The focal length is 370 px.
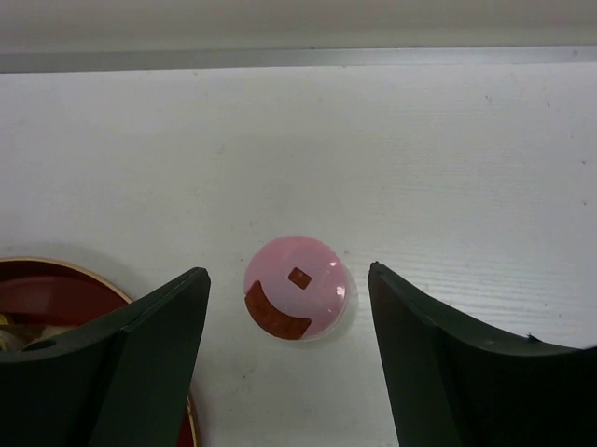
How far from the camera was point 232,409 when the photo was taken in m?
0.252

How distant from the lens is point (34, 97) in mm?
344

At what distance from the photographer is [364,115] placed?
300mm

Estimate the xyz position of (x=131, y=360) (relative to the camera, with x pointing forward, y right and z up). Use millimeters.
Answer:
(83, -38, -30)

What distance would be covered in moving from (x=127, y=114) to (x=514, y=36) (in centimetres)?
34.5

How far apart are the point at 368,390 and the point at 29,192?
324mm

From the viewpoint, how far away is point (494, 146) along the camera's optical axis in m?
0.281

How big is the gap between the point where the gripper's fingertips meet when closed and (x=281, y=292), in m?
0.016

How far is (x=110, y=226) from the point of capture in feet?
0.982

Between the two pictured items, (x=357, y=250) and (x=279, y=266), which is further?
(x=357, y=250)

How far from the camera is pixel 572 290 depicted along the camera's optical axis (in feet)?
0.812

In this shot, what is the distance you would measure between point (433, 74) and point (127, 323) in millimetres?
304

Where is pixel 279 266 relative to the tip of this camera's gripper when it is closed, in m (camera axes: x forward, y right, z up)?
(0.016, -0.004, 0.001)

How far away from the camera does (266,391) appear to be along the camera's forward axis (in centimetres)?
25.2

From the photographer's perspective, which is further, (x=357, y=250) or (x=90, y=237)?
(x=90, y=237)

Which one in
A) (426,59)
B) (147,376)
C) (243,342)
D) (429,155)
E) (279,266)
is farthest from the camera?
(426,59)

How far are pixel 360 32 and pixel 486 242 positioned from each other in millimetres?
214

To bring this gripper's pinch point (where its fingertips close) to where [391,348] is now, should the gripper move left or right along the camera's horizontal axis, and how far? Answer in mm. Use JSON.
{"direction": "right", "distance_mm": 33}

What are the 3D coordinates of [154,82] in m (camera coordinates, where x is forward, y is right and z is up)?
(0.333, -0.133, 0.132)

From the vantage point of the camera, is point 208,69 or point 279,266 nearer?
point 279,266

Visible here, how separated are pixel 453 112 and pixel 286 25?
16.8 centimetres

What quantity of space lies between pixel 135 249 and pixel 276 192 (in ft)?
0.398

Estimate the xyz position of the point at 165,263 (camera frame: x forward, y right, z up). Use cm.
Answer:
(28.6, -10.5, -2.8)

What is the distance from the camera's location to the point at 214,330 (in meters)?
0.268

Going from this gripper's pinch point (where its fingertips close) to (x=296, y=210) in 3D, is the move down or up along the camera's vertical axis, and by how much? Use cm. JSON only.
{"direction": "up", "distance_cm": 3.2}

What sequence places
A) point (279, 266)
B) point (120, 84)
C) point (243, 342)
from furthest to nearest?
point (120, 84) → point (243, 342) → point (279, 266)

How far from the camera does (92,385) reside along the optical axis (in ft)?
0.222
